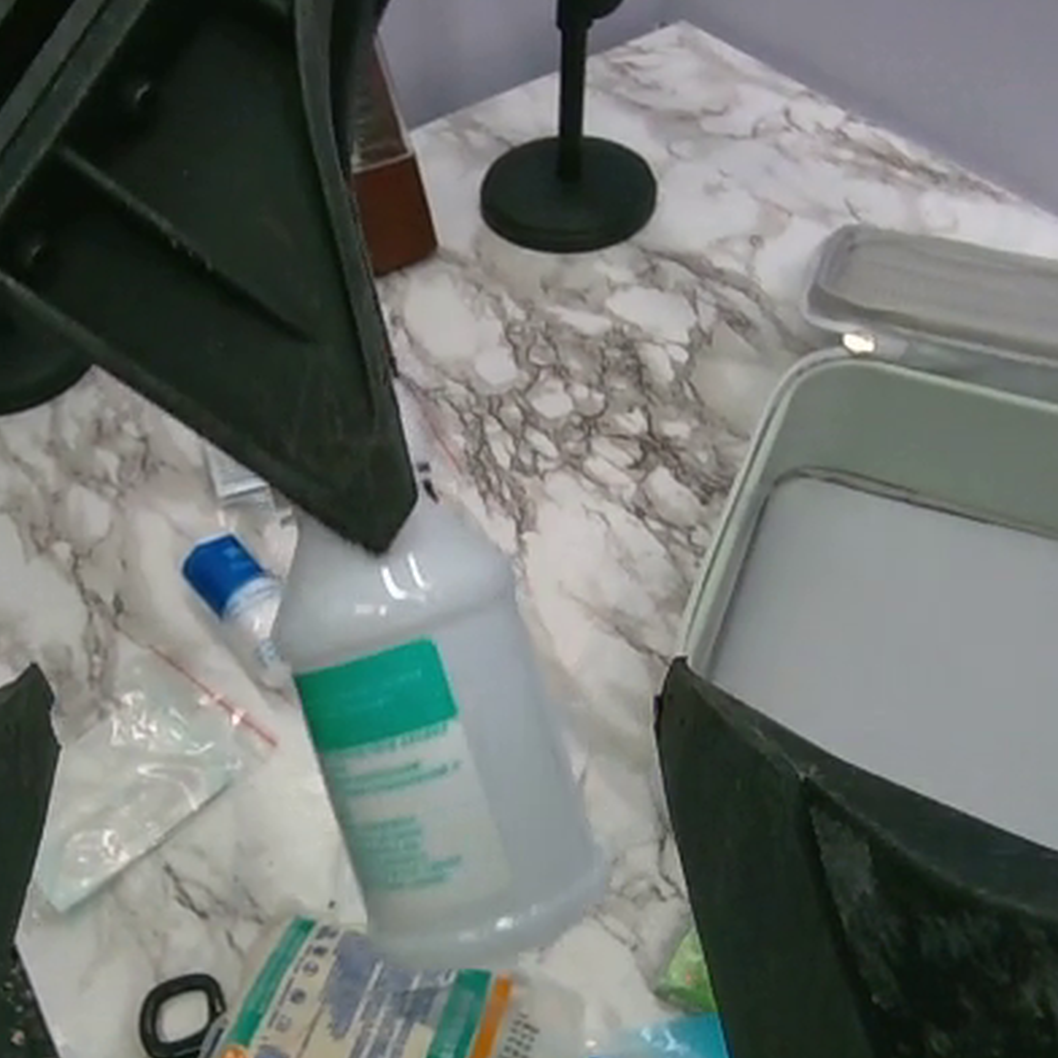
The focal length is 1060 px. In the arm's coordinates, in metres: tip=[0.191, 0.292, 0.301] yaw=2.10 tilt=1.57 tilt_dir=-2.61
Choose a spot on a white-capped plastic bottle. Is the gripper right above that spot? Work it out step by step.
White-capped plastic bottle: at (403, 641)
Going straight down, the gripper lands at: (375, 817)
Gap right in the image ≈ 0.005 m
Gap up in the image ≈ 0.021 m
Image right, in the arm's axes = (cos(yaw), sin(yaw)) = (cos(2.10), sin(2.10)) = (-0.505, 0.863)
Image up, in the arm's axes = (-sin(yaw), cos(yaw)) = (-0.863, -0.505)
Move = gap right × image right + gap up × image up = 0.005 × (-0.505, 0.863) + 0.021 × (-0.863, -0.505) = (-0.021, -0.006) m
Goal = tip + move = (0.191, 0.292) + (-0.021, -0.006) = (0.170, 0.286) m
Length of the move = √((-0.021)² + (-0.006)²) = 0.022 m
Lined up (within 0.02 m)? 0.022 ≥ 0.02, so no
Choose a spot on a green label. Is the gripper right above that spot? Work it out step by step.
Green label: at (384, 694)
Going straight down, the gripper lands at: (375, 817)
Gap right in the image ≈ 0.003 m
Gap up in the image ≈ 0.015 m
Image right, in the arm's axes = (cos(yaw), sin(yaw)) = (cos(2.10), sin(2.10)) = (-0.505, 0.863)
Image up, in the arm's axes = (-sin(yaw), cos(yaw)) = (-0.863, -0.505)
Move = gap right × image right + gap up × image up = 0.003 × (-0.505, 0.863) + 0.015 × (-0.863, -0.505) = (-0.014, -0.005) m
Goal = tip + move = (0.191, 0.292) + (-0.014, -0.005) = (0.177, 0.287) m
Length of the move = √((-0.014)² + (-0.005)²) = 0.015 m
Lined up (within 0.02 m)? 0.015 < 0.02, so yes
